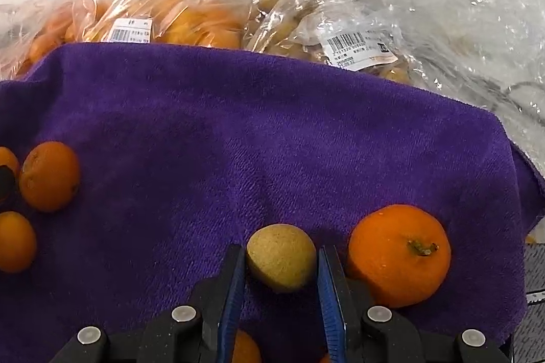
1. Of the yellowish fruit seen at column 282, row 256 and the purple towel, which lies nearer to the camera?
the yellowish fruit
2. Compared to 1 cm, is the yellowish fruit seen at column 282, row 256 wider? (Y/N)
Y
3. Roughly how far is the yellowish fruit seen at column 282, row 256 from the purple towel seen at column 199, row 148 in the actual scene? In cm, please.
around 8.9 cm
